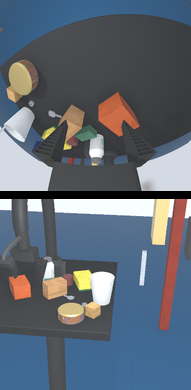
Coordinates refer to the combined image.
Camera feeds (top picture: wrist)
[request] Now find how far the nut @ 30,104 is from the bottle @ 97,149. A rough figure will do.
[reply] 0.24m
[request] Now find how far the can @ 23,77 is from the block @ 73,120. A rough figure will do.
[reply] 0.15m
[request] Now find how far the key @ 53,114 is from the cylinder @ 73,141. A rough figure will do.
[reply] 0.11m
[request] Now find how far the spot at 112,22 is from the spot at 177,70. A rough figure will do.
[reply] 0.20m
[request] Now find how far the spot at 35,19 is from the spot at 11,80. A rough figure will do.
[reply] 1.21m
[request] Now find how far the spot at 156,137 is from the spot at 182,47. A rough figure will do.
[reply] 0.36m
